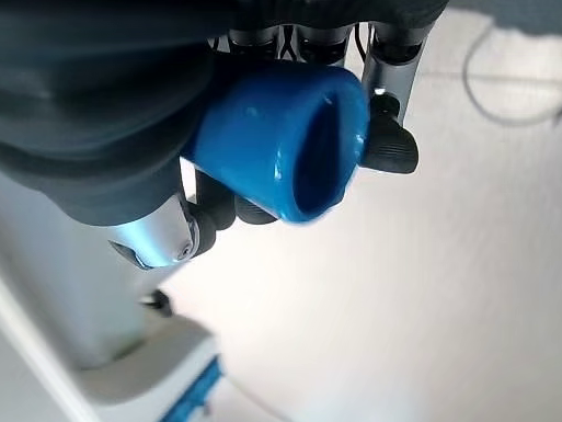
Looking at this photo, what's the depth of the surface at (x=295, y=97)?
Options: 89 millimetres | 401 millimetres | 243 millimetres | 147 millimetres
89 millimetres
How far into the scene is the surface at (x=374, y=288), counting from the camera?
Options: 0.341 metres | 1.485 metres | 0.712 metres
0.712 metres
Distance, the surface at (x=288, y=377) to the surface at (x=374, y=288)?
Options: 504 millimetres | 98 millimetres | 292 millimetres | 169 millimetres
504 millimetres
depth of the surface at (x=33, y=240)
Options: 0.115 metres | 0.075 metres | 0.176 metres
0.176 metres
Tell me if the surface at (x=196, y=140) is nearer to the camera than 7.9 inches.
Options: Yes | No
Yes
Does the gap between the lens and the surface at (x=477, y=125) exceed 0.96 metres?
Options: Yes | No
No
